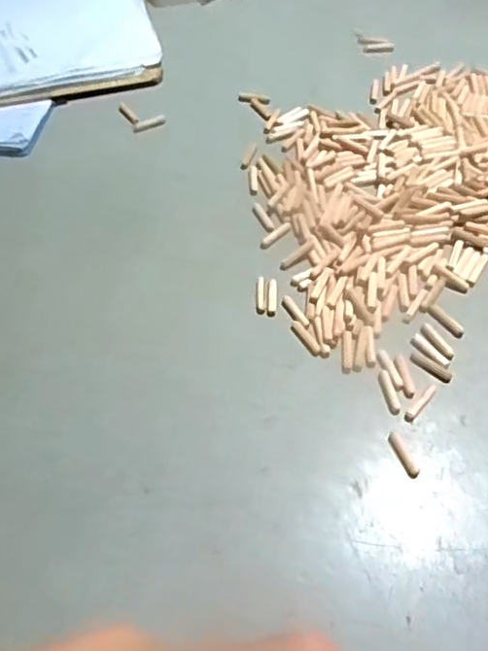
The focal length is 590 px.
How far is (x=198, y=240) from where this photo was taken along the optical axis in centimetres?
45.8

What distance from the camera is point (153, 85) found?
567 mm

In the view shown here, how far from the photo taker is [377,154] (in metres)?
0.493

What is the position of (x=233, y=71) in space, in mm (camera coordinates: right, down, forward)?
(-9, -243, 578)

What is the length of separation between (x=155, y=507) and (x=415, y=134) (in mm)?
369

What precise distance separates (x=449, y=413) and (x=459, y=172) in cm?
20.4

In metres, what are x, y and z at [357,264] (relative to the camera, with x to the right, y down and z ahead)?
(0.082, -0.043, 0.421)

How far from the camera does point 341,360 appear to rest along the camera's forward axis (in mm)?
386

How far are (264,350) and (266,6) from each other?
435 mm

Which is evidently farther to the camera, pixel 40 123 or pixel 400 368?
pixel 40 123

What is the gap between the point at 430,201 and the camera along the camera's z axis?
17.51 inches

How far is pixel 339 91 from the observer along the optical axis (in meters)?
0.564

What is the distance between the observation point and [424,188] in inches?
17.70

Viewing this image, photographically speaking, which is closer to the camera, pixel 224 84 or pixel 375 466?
pixel 375 466

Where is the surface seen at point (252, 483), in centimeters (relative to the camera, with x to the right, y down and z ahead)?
(0.5, 9.3, 34.0)

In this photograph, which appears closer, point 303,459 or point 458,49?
point 303,459

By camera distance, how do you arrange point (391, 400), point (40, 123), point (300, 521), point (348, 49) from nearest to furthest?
point (300, 521) → point (391, 400) → point (40, 123) → point (348, 49)

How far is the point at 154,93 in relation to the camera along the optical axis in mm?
561

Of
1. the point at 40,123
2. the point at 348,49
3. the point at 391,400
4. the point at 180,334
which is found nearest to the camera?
the point at 391,400

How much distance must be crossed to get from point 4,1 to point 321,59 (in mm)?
335

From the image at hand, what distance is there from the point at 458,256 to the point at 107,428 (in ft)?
0.897

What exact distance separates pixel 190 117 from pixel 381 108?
0.562 feet

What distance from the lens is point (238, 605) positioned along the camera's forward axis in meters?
0.303
